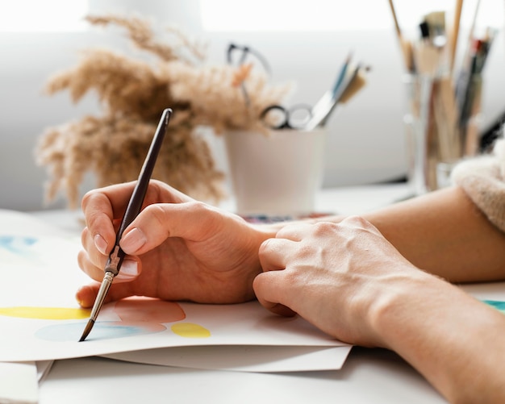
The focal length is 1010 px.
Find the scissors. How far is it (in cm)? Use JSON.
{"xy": [286, 116], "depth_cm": 123.8}
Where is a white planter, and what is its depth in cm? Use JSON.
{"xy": [276, 170], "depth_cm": 124.0}
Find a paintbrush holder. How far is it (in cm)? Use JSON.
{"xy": [436, 131], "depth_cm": 125.8}
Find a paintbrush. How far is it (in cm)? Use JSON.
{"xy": [127, 219], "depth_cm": 80.8}
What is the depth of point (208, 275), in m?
0.86
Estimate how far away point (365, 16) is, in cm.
165.3
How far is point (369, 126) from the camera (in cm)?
159.5
